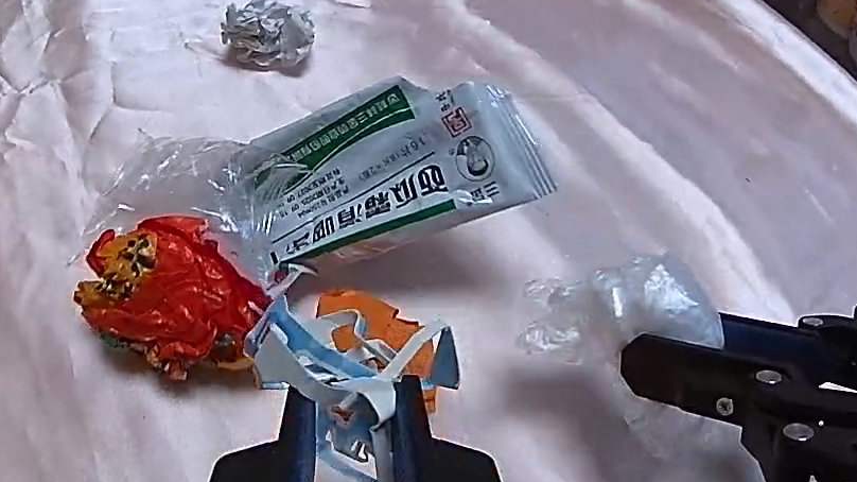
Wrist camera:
If you set aside whichever of the torn blue-and-white wrapper located at [346, 374] and the green-and-white packet located at [399, 177] is farther from the camera, is the torn blue-and-white wrapper located at [346, 374] what remains? yes
To slide the red-orange crumpled wrapper located at [171, 299] until it touches the torn blue-and-white wrapper located at [346, 374], which way, right or left, must the red-orange crumpled wrapper located at [171, 299] be pushed as seen in the image? right
A rangefinder aimed at the crumpled silver ball located at [266, 34] accidentally measured the torn blue-and-white wrapper located at [346, 374] instead. Is the resulting reading for the crumpled silver ball located at [266, 34] too high or too low? too low
Comparing closeness to the camera, which of these claims is accurate: the crumpled silver ball located at [266, 34] is nearer or the red-orange crumpled wrapper located at [171, 299] is nearer? the red-orange crumpled wrapper is nearer
From the camera, which is not to the right of the other, the red-orange crumpled wrapper located at [171, 299] or the green-and-white packet located at [399, 177]? the red-orange crumpled wrapper
